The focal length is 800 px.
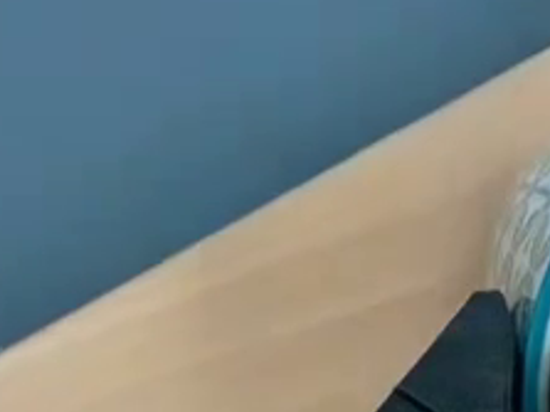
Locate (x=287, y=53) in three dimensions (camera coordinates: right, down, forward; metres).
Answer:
(0.005, -0.045, 0.245)

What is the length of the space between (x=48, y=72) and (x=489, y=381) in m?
0.200

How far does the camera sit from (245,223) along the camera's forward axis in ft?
0.670

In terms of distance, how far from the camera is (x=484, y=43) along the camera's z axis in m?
0.240

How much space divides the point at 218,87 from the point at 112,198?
0.044 m

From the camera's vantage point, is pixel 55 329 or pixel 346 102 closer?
pixel 55 329

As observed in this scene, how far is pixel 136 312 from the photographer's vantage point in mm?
206

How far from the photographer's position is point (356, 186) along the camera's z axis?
0.202 metres

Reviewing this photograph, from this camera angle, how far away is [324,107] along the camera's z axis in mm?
244

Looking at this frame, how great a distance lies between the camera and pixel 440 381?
7.7 cm

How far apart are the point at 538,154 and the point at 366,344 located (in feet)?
0.213

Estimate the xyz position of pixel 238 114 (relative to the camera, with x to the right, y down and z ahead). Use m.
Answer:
(-0.009, -0.027, 0.246)

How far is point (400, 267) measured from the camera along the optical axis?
0.201 m

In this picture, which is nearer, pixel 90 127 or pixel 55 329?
pixel 55 329

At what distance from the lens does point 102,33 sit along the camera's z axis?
0.249 m

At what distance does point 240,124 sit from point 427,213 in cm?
7.0

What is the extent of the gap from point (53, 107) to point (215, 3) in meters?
0.054

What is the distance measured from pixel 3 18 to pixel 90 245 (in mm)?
68

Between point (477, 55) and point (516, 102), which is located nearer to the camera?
point (516, 102)

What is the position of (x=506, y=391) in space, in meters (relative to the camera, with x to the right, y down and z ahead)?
(0.022, 0.018, 0.075)

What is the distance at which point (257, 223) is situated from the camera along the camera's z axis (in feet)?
0.669
